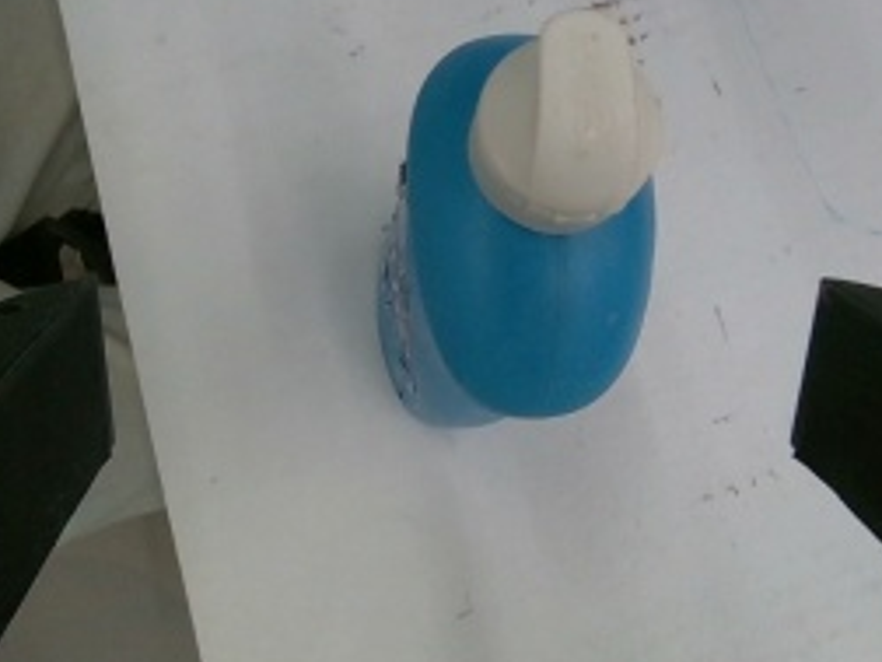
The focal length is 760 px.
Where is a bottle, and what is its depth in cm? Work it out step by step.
Location: (519, 253)
Opposite edges: (398, 210), (653, 227)
Size in the image = sqrt((653 - 398)^2 + (227 - 210)^2) = 256 px
Real size ≈ 5.1 cm
Distance from the camera = focal length * real size / size in the image = 760 * 5.1 / 256 = 15.1 cm
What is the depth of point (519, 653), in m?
0.29
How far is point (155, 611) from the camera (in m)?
0.90
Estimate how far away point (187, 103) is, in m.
0.33
